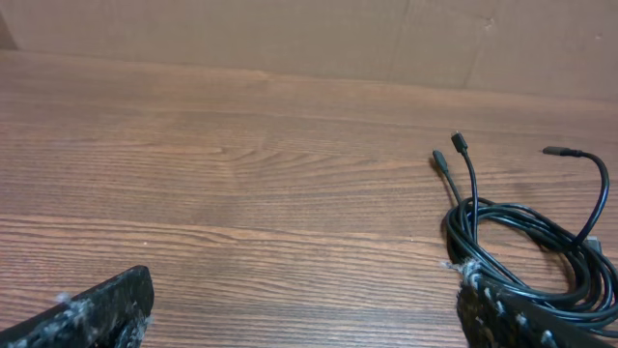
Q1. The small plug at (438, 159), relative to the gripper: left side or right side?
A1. right

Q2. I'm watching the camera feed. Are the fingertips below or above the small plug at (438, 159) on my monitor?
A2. below

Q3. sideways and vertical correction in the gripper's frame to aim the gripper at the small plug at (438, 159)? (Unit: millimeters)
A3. 155 right; 77 down

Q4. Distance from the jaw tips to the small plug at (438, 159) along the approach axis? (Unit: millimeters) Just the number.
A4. 277

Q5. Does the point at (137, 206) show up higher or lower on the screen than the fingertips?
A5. higher

